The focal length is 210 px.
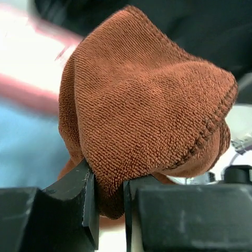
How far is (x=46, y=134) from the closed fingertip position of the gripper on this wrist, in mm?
142

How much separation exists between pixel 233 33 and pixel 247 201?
0.537 meters

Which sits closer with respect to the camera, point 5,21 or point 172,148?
point 172,148

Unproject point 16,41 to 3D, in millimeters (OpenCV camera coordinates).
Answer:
(-149, -114, 274)

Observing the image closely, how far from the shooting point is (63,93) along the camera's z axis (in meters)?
0.119

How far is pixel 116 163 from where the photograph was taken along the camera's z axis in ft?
0.292

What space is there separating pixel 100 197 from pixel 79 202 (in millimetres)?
34

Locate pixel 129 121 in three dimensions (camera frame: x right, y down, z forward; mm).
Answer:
(2, -2, 95)

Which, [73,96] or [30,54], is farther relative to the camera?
[30,54]

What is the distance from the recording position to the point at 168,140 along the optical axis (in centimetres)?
9.2

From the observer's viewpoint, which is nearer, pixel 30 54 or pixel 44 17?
pixel 30 54

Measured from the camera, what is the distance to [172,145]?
0.092 metres

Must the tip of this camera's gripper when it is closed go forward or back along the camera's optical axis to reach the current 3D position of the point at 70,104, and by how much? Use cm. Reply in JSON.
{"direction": "back", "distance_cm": 3.1}

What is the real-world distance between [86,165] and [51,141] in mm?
170

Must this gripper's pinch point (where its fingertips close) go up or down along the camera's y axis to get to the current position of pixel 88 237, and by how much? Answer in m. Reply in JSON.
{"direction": "down", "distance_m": 0.023}

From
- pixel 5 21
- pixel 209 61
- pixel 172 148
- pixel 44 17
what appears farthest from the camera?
pixel 209 61

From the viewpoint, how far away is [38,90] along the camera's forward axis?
0.852ft

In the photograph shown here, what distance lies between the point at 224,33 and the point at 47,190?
52.9 centimetres

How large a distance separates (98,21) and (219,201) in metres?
0.505

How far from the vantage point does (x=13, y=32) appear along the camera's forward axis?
0.281 m

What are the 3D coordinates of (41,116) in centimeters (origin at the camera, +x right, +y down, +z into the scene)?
(-11.1, -1.2, 26.7)

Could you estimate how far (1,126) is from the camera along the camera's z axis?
0.237m

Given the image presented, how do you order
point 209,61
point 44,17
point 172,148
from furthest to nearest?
point 209,61 > point 44,17 > point 172,148

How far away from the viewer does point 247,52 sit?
462 mm

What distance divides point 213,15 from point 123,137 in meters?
0.485

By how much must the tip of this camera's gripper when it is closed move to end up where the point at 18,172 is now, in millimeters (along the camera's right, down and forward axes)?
(-111, 34, 79)

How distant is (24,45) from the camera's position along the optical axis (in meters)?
0.276
